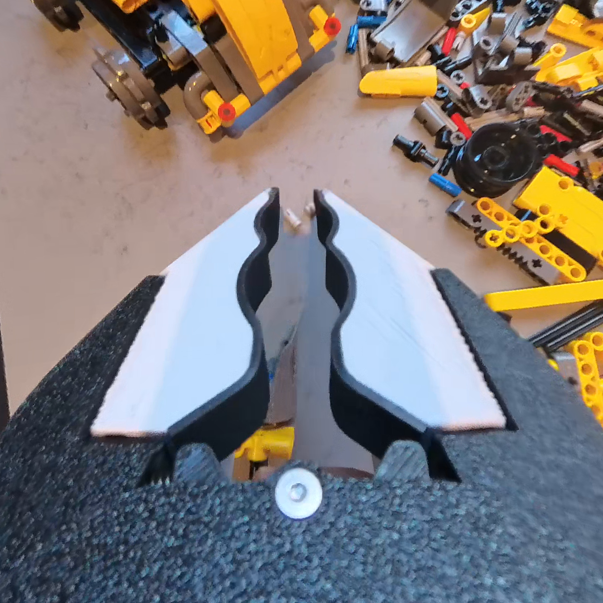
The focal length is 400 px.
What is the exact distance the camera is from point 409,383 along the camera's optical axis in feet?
0.241

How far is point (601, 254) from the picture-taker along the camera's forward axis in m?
0.181

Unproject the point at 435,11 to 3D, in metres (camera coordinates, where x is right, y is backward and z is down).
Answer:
(0.069, -0.183, -0.149)

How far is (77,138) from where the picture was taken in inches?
7.81

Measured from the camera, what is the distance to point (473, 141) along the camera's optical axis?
0.177m

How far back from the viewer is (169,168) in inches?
7.70

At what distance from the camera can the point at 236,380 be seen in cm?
7.3

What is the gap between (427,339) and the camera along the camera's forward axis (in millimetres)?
81

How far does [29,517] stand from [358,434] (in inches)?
2.01

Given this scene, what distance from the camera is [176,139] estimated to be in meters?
0.197

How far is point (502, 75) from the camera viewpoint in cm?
18.0

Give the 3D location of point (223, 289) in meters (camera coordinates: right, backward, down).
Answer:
(-0.018, -0.091, -0.004)

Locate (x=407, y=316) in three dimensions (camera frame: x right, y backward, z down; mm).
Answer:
(22, -85, 2)
